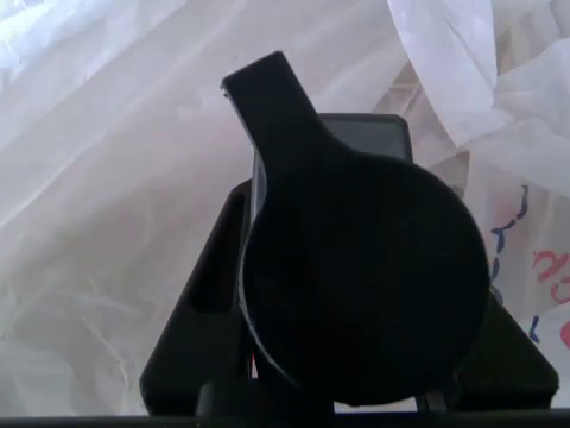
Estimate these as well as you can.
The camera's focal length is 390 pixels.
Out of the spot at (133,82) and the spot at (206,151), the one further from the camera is the spot at (206,151).
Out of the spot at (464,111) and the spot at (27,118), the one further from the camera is the spot at (464,111).
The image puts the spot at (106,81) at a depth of 13.8 cm.
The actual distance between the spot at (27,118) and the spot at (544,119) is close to 18.9 cm.
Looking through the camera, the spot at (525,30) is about 14.6 cm away.
